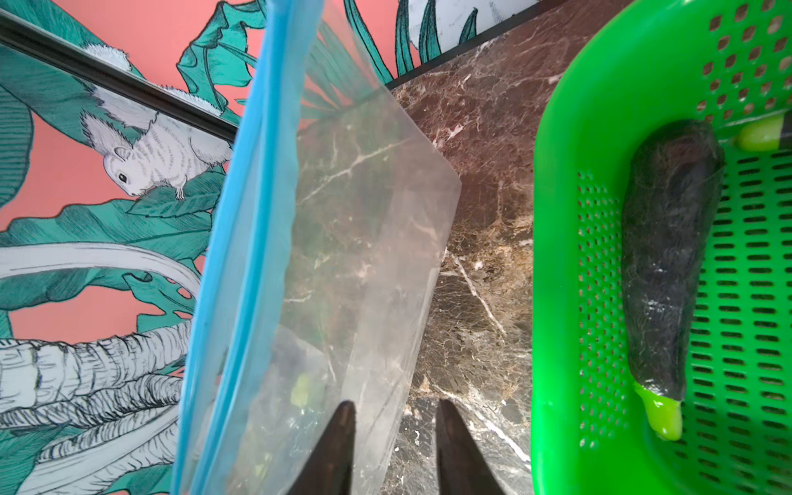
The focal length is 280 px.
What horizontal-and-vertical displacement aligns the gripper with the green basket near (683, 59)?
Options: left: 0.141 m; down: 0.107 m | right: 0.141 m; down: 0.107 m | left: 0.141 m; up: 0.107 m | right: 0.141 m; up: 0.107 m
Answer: right: 0.141 m; up: 0.107 m
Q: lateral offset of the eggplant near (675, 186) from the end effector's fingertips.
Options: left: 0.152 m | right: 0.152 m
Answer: right: 0.152 m
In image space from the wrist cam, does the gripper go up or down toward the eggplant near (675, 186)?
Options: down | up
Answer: up
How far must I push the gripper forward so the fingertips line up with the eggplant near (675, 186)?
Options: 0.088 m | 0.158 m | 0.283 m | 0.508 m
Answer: 0.088 m
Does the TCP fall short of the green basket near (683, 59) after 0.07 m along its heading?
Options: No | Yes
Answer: Yes
